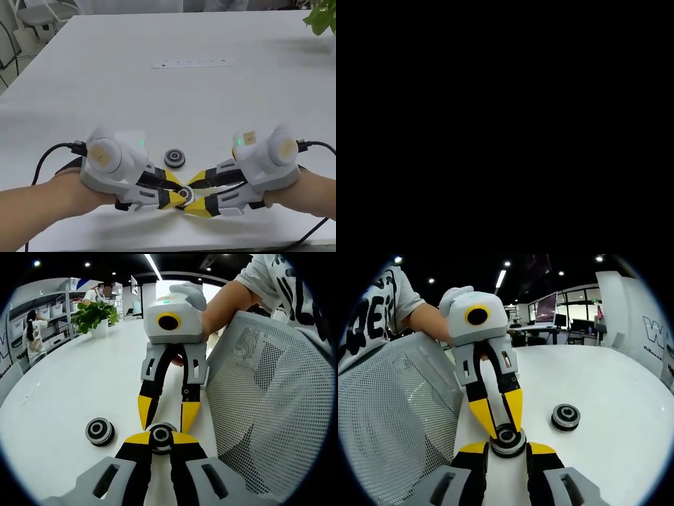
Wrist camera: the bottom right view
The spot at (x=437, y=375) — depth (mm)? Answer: 199 mm.
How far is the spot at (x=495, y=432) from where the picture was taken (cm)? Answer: 11.5 cm.
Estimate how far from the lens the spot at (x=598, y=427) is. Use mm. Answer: 118 mm.
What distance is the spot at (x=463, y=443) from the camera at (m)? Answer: 0.133 m.
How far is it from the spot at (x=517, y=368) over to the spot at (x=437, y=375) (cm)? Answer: 17.0 cm.
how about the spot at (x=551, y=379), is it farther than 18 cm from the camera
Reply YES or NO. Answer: YES.
